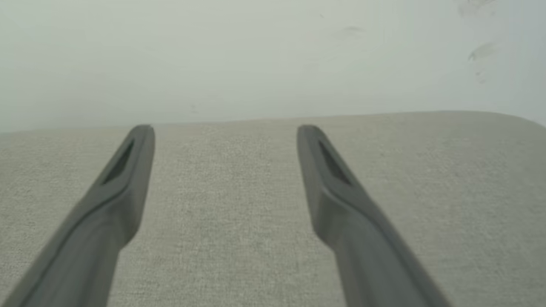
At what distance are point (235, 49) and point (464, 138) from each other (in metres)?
0.343

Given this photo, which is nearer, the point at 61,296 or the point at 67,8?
the point at 61,296

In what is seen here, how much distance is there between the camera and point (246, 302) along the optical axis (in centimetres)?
25.2

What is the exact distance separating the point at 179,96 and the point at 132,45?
0.116m

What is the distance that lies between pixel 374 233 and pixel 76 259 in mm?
58

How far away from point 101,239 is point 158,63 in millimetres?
560

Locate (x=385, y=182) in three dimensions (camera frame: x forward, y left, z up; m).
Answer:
(0.357, -0.103, -0.026)

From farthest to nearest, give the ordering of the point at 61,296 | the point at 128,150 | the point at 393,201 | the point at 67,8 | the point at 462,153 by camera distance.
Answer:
the point at 67,8, the point at 462,153, the point at 393,201, the point at 128,150, the point at 61,296

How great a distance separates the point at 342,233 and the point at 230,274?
0.204 m

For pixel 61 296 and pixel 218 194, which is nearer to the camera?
pixel 61 296

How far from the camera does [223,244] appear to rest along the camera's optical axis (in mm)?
291

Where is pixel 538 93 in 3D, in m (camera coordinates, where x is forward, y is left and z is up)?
(0.647, -0.442, 0.101)

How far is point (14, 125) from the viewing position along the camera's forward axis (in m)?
0.628

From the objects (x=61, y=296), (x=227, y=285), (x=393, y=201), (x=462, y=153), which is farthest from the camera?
(x=462, y=153)

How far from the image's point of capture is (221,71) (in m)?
0.595

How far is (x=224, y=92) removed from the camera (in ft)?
2.020

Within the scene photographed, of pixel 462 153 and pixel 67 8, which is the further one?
pixel 67 8

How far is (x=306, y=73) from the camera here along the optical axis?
0.606 meters

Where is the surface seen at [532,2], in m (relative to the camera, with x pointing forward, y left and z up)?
(0.564, -0.390, 0.227)

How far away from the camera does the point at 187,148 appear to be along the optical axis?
409 millimetres

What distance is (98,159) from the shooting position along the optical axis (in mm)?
390

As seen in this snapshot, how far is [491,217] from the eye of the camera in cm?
32.3

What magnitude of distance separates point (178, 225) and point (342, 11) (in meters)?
0.419
